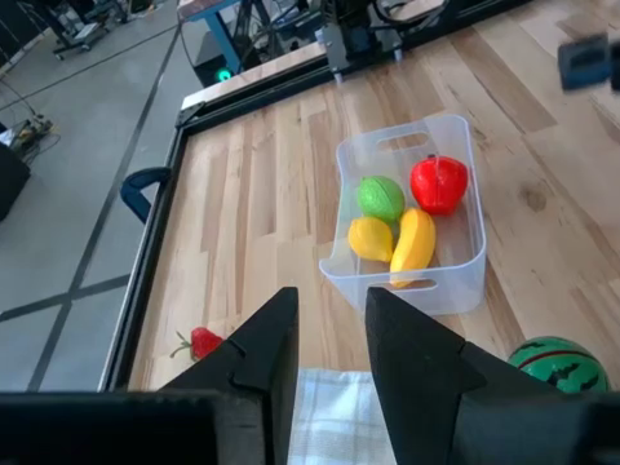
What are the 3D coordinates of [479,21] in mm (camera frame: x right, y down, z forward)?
(279, -347, 690)

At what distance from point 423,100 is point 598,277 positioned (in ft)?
1.160

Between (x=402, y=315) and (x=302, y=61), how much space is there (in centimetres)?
79.3

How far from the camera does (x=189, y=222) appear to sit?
62.7cm

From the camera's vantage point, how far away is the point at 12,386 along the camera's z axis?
5.969 feet

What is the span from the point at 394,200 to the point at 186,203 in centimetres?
36.5

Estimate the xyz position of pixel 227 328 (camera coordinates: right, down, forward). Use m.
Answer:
(-0.092, 0.107, 0.463)

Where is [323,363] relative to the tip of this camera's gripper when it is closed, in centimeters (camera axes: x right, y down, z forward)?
(0.5, 10.3, 28.3)

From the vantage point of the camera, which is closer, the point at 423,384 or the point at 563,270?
the point at 423,384

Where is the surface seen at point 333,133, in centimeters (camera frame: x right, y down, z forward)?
(3.6, -15.0, 63.8)

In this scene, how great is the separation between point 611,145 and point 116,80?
466.0cm

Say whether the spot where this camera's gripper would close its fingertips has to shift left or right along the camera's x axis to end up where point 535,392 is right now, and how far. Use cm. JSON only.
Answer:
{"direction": "right", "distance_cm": 2.4}

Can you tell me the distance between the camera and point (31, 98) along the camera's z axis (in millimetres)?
4930

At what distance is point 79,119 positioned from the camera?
387.7cm

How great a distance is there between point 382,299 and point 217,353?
43 mm

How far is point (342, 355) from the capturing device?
1.281 feet

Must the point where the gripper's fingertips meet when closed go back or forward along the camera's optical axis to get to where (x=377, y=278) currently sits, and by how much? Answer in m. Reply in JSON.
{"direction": "forward", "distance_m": 0.236}

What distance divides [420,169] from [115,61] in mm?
5246

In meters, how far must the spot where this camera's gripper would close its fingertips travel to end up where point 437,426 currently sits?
0.046

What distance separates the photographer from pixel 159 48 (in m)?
4.391

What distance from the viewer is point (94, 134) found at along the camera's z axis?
3460 millimetres

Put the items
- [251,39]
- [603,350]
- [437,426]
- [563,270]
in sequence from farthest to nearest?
[251,39] > [563,270] > [603,350] > [437,426]

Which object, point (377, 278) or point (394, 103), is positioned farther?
point (394, 103)

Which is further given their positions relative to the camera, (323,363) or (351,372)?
(323,363)

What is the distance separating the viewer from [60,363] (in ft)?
5.914

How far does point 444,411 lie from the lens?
0.063 metres

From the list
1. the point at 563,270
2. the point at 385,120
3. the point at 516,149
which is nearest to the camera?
the point at 563,270
